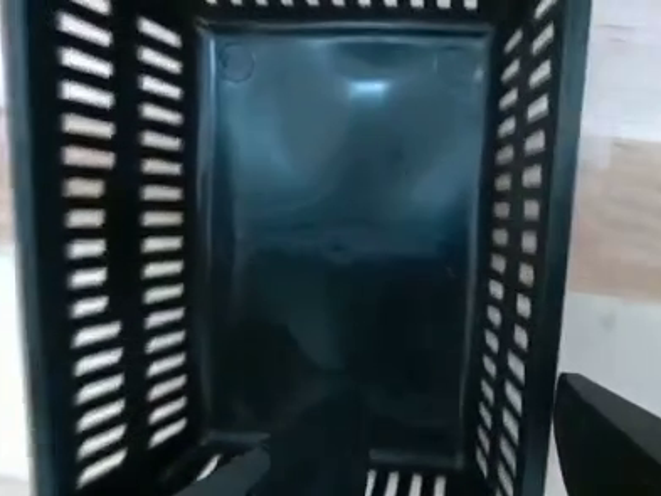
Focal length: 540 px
> The loose black basket at <338, 219>, left of the hand or right of it? Answer in a sentence.
From the hand's current position, the loose black basket at <338, 219> is to the left.
> need the TCP aimed at the loose black basket at <338, 219>, camera frame up or down? Answer in a sentence.
As shown by the wrist cam, the gripper reaches the loose black basket at <338, 219> in aim by moving up.
> Estimate how much forward motion is left before the fingertips come level with the loose black basket at <338, 219>. Answer in a sentence.
Along the gripper's pointing direction, the loose black basket at <338, 219> lies ahead of the fingertips by 61 millimeters.
